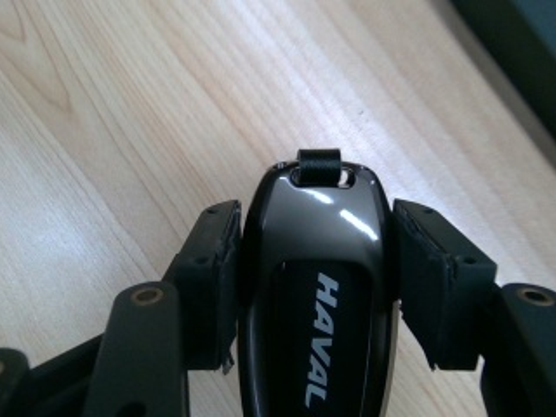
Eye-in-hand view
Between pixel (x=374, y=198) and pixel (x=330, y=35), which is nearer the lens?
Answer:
pixel (x=374, y=198)
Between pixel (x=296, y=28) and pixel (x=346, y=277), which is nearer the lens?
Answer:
pixel (x=346, y=277)
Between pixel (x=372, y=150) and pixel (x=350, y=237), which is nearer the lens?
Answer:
pixel (x=350, y=237)
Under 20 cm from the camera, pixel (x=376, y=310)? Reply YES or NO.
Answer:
YES
